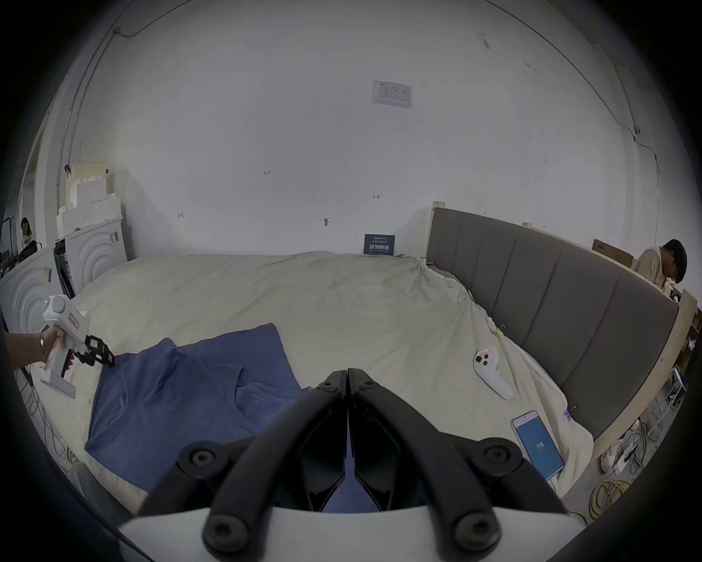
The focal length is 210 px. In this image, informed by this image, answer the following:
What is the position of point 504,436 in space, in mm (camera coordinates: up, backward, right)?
(-269, -228, 266)

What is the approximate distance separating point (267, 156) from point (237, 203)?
323 millimetres

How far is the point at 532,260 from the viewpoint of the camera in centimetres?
39.0

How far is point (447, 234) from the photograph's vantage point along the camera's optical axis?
2.843ft

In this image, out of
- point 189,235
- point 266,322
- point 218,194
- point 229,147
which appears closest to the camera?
point 266,322

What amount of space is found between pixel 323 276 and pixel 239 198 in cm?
74.1

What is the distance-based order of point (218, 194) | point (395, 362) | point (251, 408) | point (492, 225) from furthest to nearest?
point (218, 194) → point (492, 225) → point (395, 362) → point (251, 408)

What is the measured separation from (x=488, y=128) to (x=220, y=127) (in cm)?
166.0

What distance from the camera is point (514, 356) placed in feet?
1.222

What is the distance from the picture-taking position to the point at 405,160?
100.9 centimetres

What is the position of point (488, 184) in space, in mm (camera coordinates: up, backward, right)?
(629, -1060, 890)

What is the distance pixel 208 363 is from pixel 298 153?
105.8 centimetres

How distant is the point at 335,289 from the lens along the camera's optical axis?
0.718 meters

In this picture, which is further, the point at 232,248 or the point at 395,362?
the point at 232,248

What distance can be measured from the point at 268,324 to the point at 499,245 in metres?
0.705

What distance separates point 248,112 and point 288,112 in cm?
25.1

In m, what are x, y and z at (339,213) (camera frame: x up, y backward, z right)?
(0.378, -1.113, -0.067)

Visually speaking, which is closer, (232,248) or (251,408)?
(251,408)

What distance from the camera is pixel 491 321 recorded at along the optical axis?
19.34 inches

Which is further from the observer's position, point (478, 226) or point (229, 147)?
point (229, 147)

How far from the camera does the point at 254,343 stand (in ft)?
1.428

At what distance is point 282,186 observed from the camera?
1.030 m

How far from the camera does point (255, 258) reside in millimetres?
1018
